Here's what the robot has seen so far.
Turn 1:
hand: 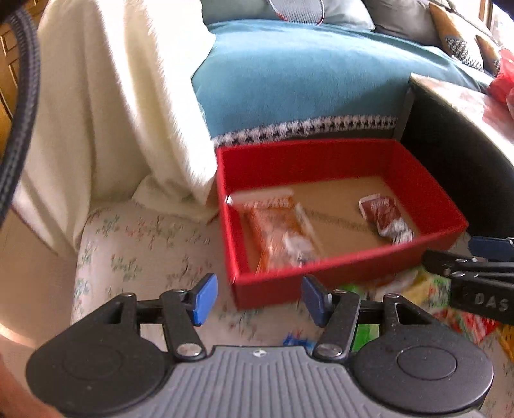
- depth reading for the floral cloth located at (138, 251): 26.8 cm.
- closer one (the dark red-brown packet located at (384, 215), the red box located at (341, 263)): The red box.
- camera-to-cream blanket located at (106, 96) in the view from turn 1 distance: 19.2 cm.
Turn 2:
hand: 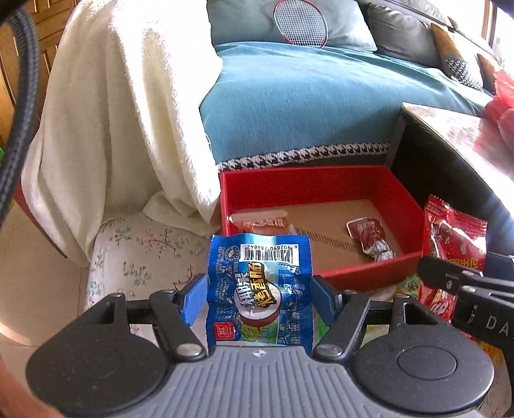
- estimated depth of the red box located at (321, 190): 37.4 cm.
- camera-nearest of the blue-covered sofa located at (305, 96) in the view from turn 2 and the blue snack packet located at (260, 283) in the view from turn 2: The blue snack packet.
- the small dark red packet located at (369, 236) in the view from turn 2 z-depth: 32.2 cm.
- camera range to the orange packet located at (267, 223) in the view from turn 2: 32.6 cm.
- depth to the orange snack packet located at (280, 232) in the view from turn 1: 25.9 cm.
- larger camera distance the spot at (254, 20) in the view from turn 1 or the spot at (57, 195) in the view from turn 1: The spot at (254, 20) in the view from turn 1.
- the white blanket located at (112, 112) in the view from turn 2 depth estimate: 22.7 cm.
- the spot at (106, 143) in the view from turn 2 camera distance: 26.5 cm.
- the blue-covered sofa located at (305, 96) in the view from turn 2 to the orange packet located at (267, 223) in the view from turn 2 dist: 19.6 cm.
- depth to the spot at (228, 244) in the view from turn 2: 15.4 cm.
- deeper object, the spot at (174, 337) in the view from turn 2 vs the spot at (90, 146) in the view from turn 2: The spot at (90, 146) in the view from turn 2.
